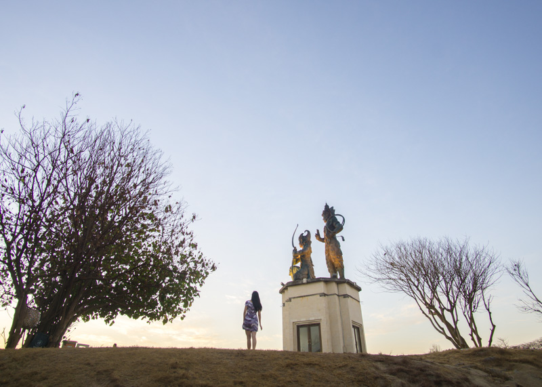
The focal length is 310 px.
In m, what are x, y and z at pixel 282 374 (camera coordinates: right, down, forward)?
(0.26, 4.14, 7.18)

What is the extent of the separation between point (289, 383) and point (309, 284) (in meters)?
8.07

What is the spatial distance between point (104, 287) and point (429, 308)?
15.6 m

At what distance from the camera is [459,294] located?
16109 millimetres

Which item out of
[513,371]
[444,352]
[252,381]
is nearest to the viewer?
[252,381]

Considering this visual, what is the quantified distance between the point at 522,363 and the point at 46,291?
1625cm

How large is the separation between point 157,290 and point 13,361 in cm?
620

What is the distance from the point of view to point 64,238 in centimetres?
1180

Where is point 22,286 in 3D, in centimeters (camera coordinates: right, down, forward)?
(-848, 317, 1070)

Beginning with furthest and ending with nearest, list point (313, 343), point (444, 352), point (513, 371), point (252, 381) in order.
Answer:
point (313, 343) > point (444, 352) > point (513, 371) > point (252, 381)

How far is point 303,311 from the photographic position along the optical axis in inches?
557

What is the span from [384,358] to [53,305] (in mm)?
11326

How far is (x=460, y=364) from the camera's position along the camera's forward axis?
9.05 metres

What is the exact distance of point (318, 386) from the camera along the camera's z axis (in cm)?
655

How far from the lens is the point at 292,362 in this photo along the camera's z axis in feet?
26.1

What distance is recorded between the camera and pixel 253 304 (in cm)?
1070

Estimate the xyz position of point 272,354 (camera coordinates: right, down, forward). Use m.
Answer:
(0.03, 4.54, 8.82)

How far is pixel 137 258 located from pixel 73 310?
9.21ft

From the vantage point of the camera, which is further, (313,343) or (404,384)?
(313,343)

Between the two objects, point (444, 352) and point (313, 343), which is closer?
point (444, 352)

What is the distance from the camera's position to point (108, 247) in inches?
496

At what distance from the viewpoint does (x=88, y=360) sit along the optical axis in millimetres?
7508

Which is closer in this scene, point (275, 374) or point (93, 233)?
point (275, 374)
